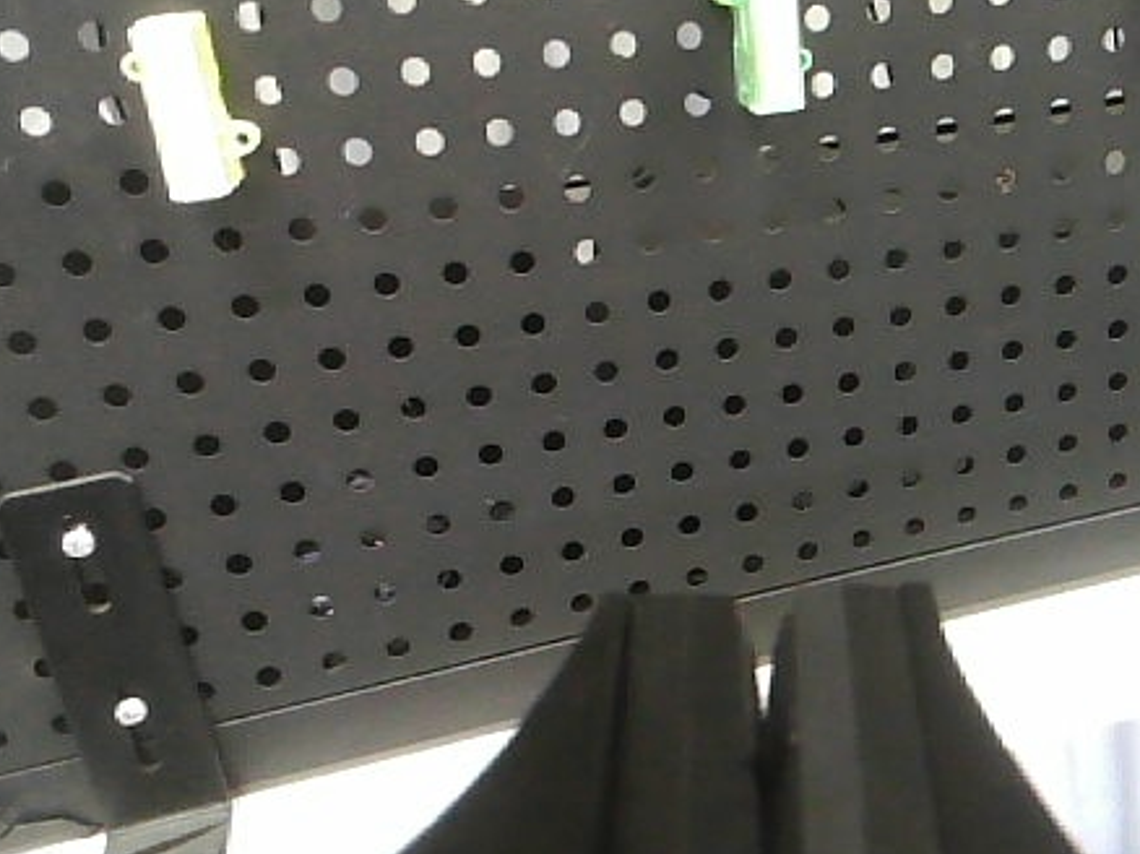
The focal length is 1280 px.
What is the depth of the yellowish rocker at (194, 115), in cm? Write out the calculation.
True size ≈ 3.8 cm
Endpoints: (159, 17), (224, 196)
Apparent size = sqrt((224 - 159)^2 + (196 - 17)^2) = 190 px
Distance from the camera = focal length * true size / apparent size = 1280 * 3.8 / 190 = 25.6 cm
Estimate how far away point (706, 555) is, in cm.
34.4
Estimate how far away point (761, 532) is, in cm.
34.6
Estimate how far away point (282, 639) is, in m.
0.321
